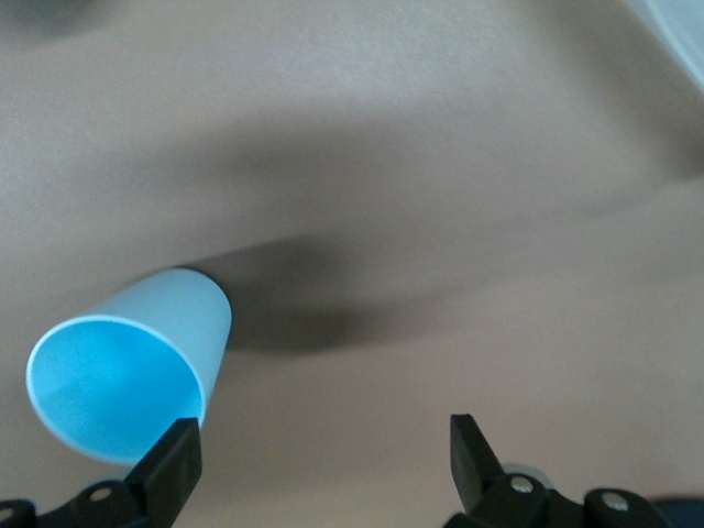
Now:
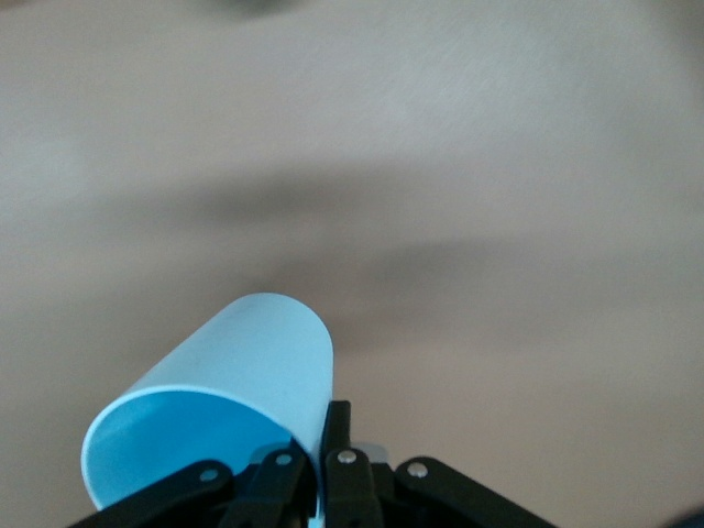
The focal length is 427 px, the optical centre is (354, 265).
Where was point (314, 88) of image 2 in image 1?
[138, 123]
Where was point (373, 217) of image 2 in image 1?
[231, 255]
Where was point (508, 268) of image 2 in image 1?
[387, 297]
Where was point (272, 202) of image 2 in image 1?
[120, 248]
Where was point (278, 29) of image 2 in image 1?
[84, 59]
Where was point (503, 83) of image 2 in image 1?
[348, 99]
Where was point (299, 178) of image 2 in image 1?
[143, 221]
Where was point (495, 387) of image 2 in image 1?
[392, 414]
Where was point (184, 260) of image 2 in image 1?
[41, 313]
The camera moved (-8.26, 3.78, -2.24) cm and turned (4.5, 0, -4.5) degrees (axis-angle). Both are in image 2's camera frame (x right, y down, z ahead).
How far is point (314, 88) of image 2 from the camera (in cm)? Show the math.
Same point in image 1: (138, 123)
Lens distortion: small
Without the rotation = (138, 123) rotated by (-4.5, 0, 4.5) degrees = (153, 143)
Shift in x = 153 - 314 = -161 px
Pixels from centre = 153 - 354 = -201 px
Depth = (focal length * move right - pixels from centre * move ahead) / shift = (427 * (-8.26) - (-201) * (-2.24)) / (-161) = (-3527.02 - 450.24) / (-161) = -3977.26 / (-161) = 24.7 cm
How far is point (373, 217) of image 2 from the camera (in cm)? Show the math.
Same point in image 1: (231, 255)
Lens distortion: small
Without the rotation = (231, 255) rotated by (-4.5, 0, 4.5) degrees = (231, 279)
Shift in x = 231 - 373 = -142 px
Pixels from centre = 231 - 354 = -123 px
Depth = (focal length * move right - pixels from centre * move ahead) / shift = (427 * (-8.26) - (-123) * (-2.24)) / (-142) = (-3527.02 - 275.52) / (-142) = -3802.54 / (-142) = 26.8 cm
